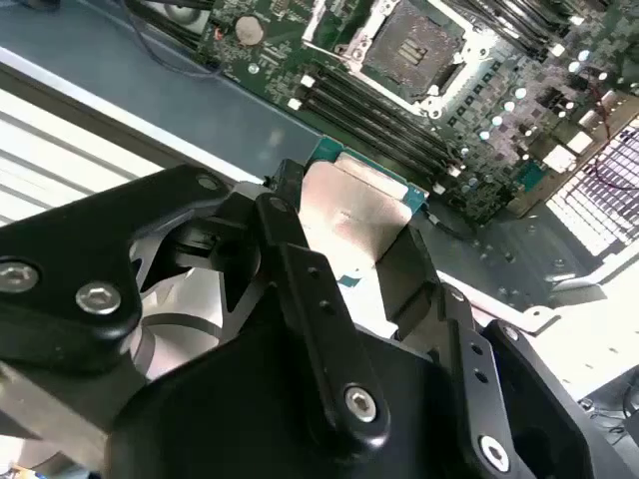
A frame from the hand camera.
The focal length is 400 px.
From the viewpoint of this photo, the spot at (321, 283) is 0.085 m away.
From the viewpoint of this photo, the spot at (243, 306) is 0.097 m away.
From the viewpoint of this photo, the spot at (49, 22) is 0.302 m away.
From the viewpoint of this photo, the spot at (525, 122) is 0.360 m away.
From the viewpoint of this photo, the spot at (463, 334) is 0.094 m away.
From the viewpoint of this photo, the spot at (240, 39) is 0.308 m away.
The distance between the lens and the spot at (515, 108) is 0.353 m.
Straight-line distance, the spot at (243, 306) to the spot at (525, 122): 0.357 m.
